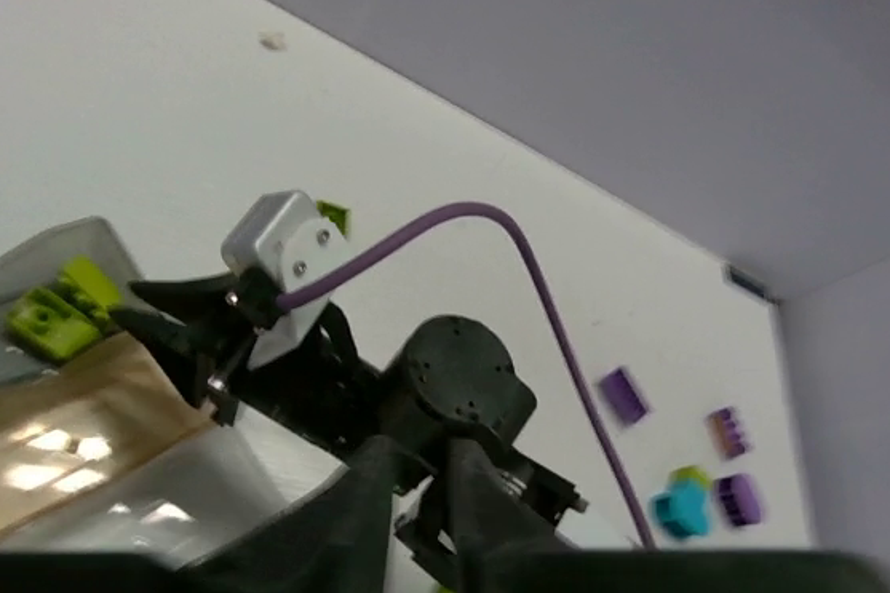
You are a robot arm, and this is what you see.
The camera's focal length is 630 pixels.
Lining my fingers up with the lime green lego at [43, 320] takes a sideways move of 27.0 cm left.
Looking down the gripper's axis, the fingertips are behind the lime green lego at [43, 320] by 21.8 cm.
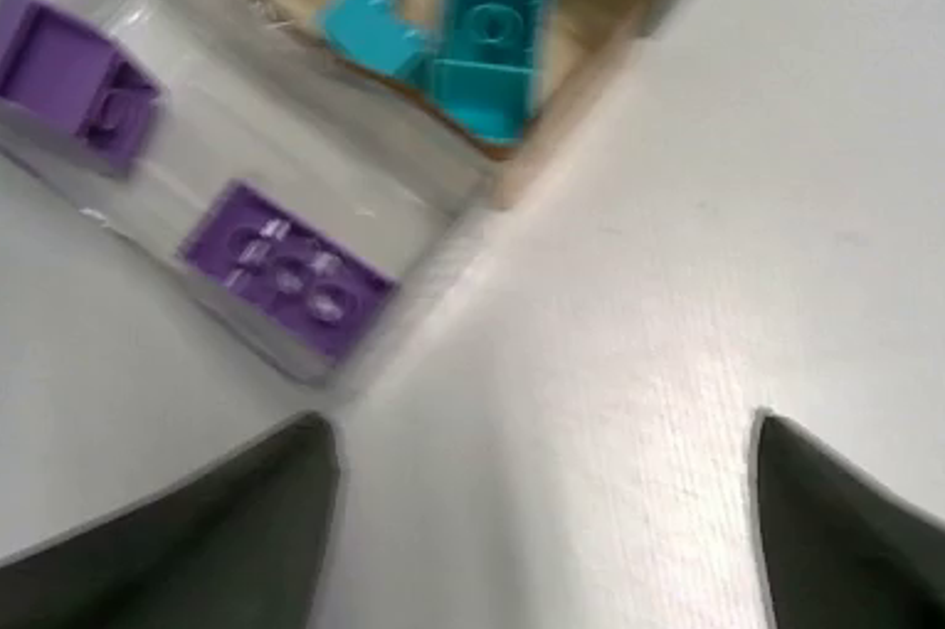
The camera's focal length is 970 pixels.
Lining my fingers up with the cyan block at [366, 30] takes a sideways move of 6.3 cm left.
Looking down the gripper's axis, the fingertips are behind the cyan block at [366, 30] by 18.4 cm.
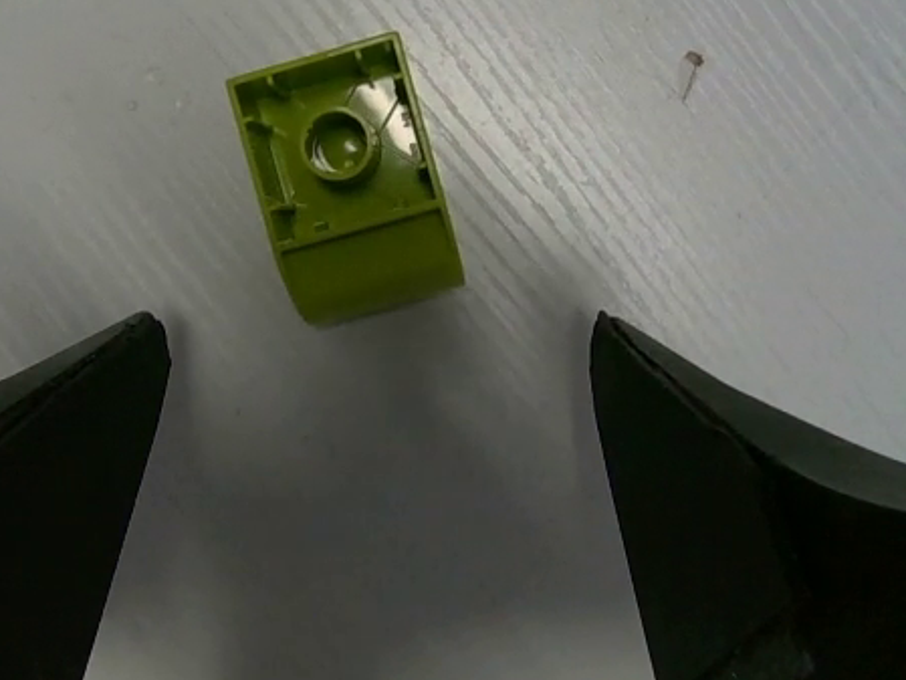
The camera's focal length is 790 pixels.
Lining my fingers up with the lime green brick at [331, 122] takes a sideways move of 0.8 cm left.
Looking down the gripper's axis, the fingertips are behind the lime green brick at [331, 122] by 2.3 cm.
